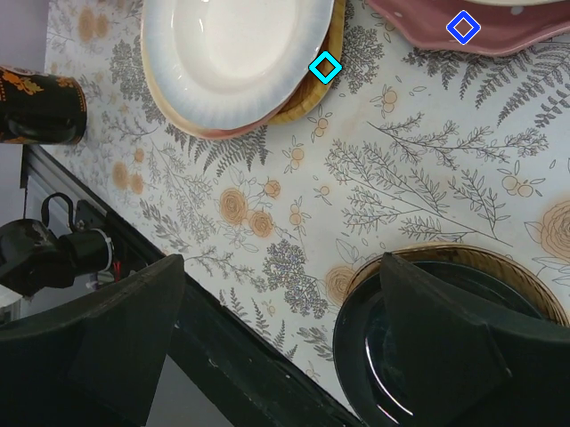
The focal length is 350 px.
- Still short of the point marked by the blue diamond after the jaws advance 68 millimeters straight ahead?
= yes
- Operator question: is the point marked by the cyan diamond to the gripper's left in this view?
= no
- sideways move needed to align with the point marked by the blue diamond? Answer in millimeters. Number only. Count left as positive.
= -117
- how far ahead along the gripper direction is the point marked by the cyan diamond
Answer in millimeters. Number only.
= 179
